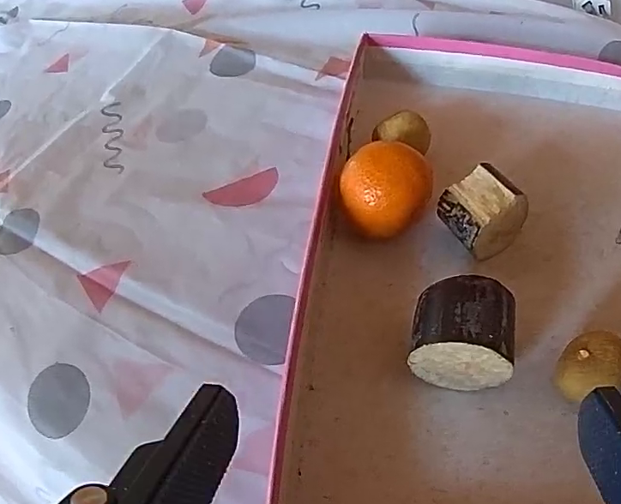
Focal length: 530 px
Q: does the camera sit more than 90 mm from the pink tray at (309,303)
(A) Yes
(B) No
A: A
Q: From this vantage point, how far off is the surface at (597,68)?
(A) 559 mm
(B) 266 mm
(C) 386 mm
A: B
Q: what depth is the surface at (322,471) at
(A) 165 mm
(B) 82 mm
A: A
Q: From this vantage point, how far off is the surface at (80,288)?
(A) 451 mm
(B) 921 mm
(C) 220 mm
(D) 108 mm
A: C
